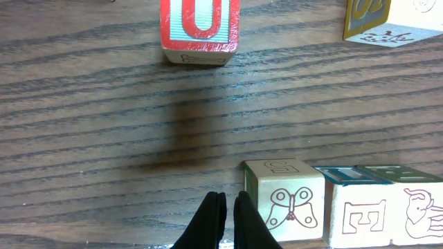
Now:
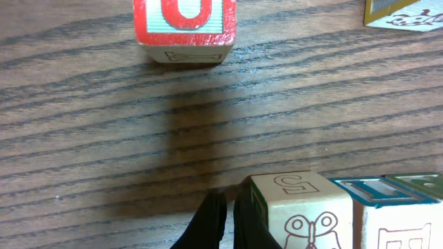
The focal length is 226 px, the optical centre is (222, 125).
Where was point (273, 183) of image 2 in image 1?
[263, 166]
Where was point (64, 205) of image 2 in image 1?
[87, 179]
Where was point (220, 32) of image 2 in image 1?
[226, 41]
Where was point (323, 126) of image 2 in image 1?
[307, 121]
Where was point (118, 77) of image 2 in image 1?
[138, 73]
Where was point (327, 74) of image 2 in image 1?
[312, 78]
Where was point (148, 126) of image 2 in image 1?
[161, 116]
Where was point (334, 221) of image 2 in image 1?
[310, 195]
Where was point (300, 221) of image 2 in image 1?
[283, 194]
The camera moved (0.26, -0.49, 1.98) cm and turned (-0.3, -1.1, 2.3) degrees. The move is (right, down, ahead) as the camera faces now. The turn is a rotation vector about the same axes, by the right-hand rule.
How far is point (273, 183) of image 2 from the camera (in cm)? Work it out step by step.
Match in image 1: (263, 166)
Lens distortion: small
Without the rotation = (263, 166) rotated by (0.3, 1.1, -2.3) degrees = (269, 163)
Shift in y = 163 - 183 = -20 px
Pixels from centre = 163 - 125 = 38 px
Depth = (focal length * move down - pixels from centre * move ahead) / shift = (226 * (-0.49) - 38 * 1.98) / (-20) = (-110.74 - 75.24) / (-20) = -185.98 / (-20) = 9.3 cm
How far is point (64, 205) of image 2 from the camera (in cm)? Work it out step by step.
Match in image 1: (87, 179)
Lens distortion: small
Without the rotation = (87, 179) rotated by (0.3, 1.1, -2.3) degrees = (95, 182)
Shift in x = 95 - 64 = 31 px
Pixels from centre = 95 - 222 = -127 px
Depth = (focal length * move right - pixels from centre * move ahead) / shift = (226 * 0.26 - (-127) * 1.98) / 31 = (58.76 - (-251.46)) / 31 = 310.22 / 31 = 10.0 cm
